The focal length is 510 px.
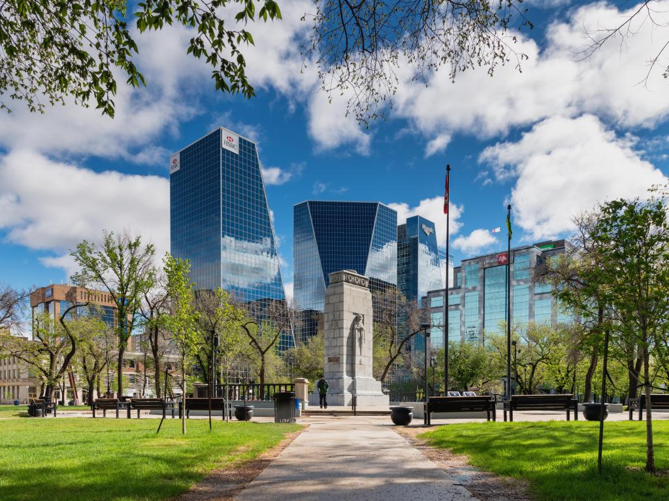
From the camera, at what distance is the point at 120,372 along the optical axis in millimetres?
33406

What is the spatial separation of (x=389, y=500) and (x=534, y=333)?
53.1 m

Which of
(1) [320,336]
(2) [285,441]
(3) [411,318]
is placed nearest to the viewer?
(2) [285,441]

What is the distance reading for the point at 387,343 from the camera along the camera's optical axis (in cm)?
6131

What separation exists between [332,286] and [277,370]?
47.1 m

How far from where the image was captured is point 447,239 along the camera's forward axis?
30.8 m

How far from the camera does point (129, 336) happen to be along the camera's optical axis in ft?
112

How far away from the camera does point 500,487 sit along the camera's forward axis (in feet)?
25.1

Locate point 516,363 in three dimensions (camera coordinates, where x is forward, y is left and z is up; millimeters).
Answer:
(48938, -17551, -10934)

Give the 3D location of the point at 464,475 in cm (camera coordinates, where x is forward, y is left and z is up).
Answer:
(871, -223, -386)

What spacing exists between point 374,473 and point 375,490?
4.46 feet

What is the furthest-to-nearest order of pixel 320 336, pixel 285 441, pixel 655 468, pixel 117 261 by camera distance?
pixel 320 336 → pixel 117 261 → pixel 285 441 → pixel 655 468

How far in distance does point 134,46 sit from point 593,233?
27.0ft

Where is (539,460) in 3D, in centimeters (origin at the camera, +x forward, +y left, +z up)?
(925, -373, -384)

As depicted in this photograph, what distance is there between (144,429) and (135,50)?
13.3 meters

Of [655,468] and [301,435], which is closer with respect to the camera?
[655,468]

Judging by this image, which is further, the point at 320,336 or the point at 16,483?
the point at 320,336

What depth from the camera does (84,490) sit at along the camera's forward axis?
23.5 feet

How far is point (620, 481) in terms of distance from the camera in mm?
7340

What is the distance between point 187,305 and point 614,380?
48551 millimetres

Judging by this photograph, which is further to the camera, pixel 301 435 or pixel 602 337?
pixel 301 435

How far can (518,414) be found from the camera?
25.5m

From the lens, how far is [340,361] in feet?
94.8
